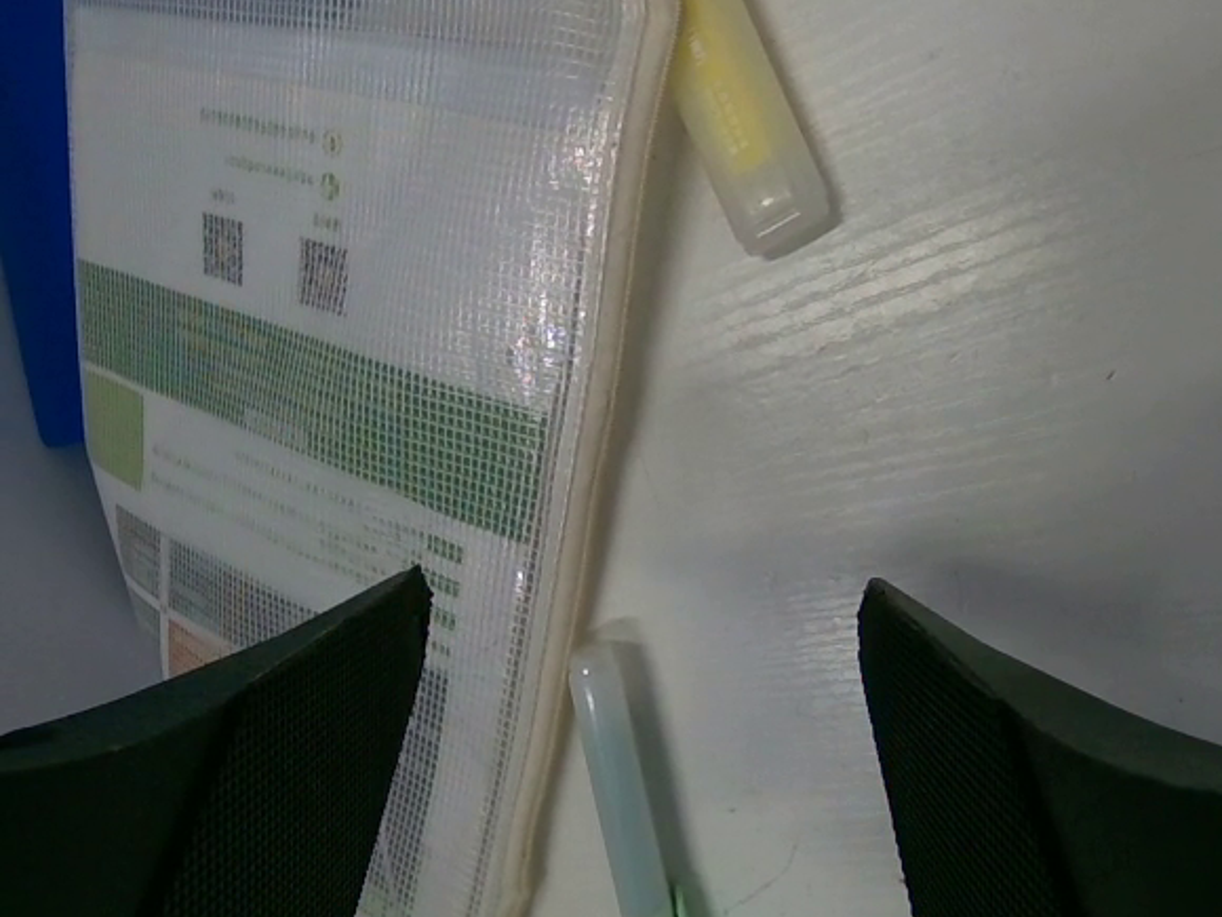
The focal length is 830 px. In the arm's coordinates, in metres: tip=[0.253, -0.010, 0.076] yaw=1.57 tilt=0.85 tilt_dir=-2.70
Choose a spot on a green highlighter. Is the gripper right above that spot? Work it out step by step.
Green highlighter: pixel (654, 911)
Going straight down, the gripper lands at: (768, 529)
Gap right in the picture ≈ -0.025 m
Gap up in the picture ≈ -0.105 m
Picture right, in the arm's axes = (cos(yaw), sin(yaw)) = (cos(1.57), sin(1.57)) = (0.001, 1.000)
Picture up, in the arm's axes = (-sin(yaw), cos(yaw)) = (-1.000, 0.001)
Move = gap right * picture right + gap up * picture up = -0.025 * (0.001, 1.000) + (-0.105) * (-1.000, 0.001) = (0.105, -0.025) m
Target = tip + move = (0.253, -0.010) + (0.105, -0.025) = (0.358, -0.035) m
Length of the move = sqrt(0.105^2 + (-0.025)^2) = 0.108 m
Lined up (within 0.02 m)? 0.108 >= 0.02, so no
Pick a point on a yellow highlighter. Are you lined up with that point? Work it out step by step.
Yellow highlighter: pixel (746, 135)
Going straight down, the gripper lands at: (768, 529)
Gap right in the picture ≈ -0.002 m
Gap up in the picture ≈ 0.093 m
Picture right, in the arm's axes = (cos(yaw), sin(yaw)) = (cos(1.57), sin(1.57)) = (0.001, 1.000)
Picture up, in the arm's axes = (-sin(yaw), cos(yaw)) = (-1.000, 0.001)
Move = gap right * picture right + gap up * picture up = -0.002 * (0.001, 1.000) + 0.093 * (-1.000, 0.001) = (-0.093, -0.002) m
Target = tip + move = (0.253, -0.010) + (-0.093, -0.002) = (0.160, -0.012) m
Length of the move = sqrt((-0.093)^2 + (-0.002)^2) = 0.093 m
Lined up (within 0.02 m)? 0.093 >= 0.02, so no
